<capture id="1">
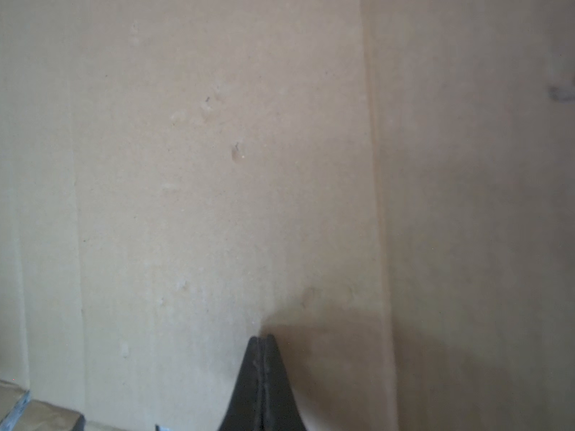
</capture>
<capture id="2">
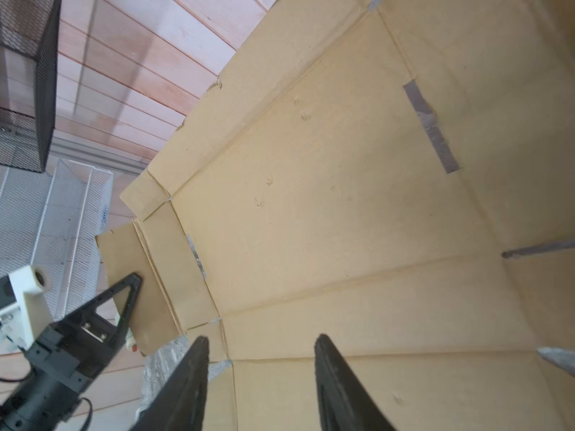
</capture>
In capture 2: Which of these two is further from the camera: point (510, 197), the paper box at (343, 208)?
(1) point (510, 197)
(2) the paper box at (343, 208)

(2) the paper box at (343, 208)

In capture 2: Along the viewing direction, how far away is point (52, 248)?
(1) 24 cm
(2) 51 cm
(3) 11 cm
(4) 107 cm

(2) 51 cm

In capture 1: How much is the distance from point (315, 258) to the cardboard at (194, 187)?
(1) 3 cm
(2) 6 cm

(2) 6 cm

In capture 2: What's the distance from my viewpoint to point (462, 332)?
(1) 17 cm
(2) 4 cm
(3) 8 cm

(1) 17 cm

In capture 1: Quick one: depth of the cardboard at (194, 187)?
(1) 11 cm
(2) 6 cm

(1) 11 cm

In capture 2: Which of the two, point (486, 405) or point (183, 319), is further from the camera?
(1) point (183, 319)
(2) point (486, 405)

(1) point (183, 319)

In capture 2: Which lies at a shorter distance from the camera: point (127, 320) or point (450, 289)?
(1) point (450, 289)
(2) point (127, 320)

(1) point (450, 289)

